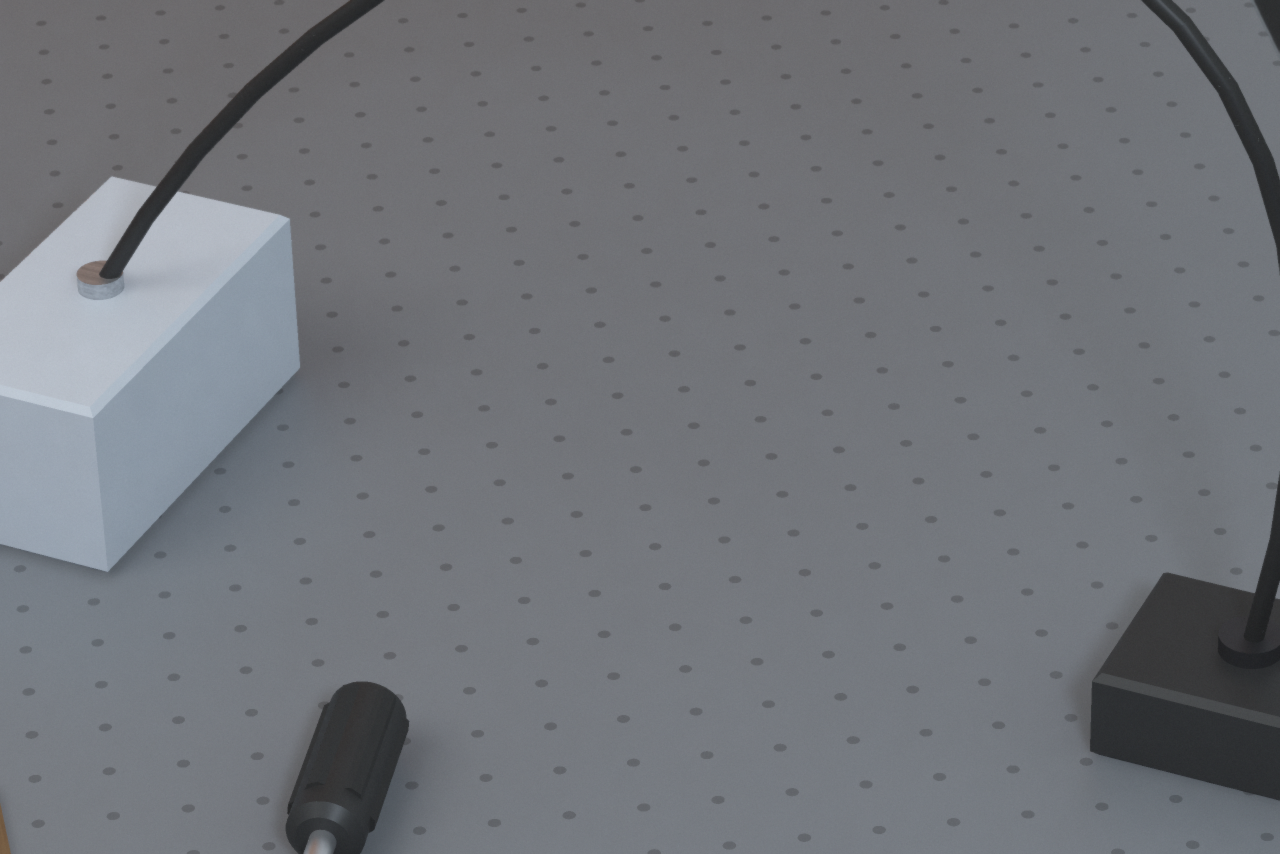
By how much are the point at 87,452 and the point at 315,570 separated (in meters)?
0.073

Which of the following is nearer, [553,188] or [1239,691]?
[1239,691]

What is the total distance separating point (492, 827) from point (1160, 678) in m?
0.179

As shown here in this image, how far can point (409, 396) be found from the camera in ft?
5.095

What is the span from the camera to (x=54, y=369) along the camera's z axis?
146.7 cm

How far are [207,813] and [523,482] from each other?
17.2 cm

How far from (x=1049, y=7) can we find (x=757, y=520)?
312 mm

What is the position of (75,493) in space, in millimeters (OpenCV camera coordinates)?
(-157, 18, 1467)

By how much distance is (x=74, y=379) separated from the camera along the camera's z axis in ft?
4.798

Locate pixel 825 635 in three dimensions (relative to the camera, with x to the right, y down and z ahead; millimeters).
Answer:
(51, 57, 1448)

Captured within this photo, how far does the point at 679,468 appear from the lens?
151.8 centimetres

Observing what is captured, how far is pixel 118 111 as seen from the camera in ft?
5.567

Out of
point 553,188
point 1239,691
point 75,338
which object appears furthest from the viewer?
point 553,188

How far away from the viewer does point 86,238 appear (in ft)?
5.003

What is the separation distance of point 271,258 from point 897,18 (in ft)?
0.964

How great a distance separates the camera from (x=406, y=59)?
1721mm

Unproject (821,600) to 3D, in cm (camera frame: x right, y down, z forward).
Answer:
(5.0, 4.8, 146.2)

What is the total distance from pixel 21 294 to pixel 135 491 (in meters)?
0.068

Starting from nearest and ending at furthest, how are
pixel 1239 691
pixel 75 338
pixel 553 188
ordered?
1. pixel 1239 691
2. pixel 75 338
3. pixel 553 188

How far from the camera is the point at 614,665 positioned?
1.439 metres

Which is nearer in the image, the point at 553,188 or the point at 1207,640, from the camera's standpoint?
the point at 1207,640

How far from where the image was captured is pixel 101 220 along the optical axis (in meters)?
1.533
